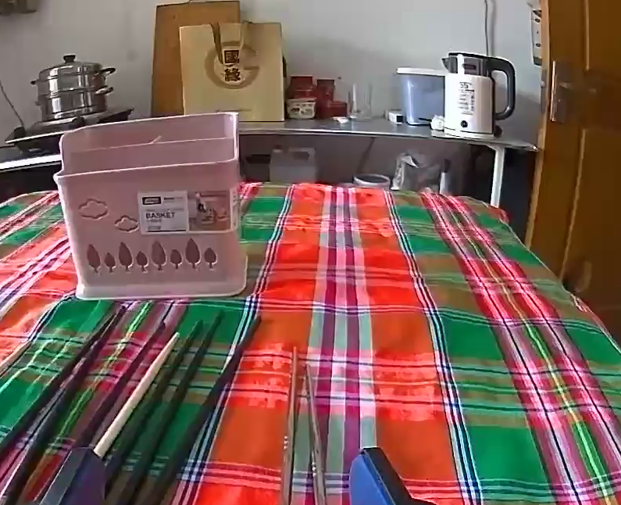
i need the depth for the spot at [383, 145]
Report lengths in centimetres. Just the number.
170.2

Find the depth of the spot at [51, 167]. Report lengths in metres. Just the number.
1.435

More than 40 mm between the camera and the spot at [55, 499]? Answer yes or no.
Yes.

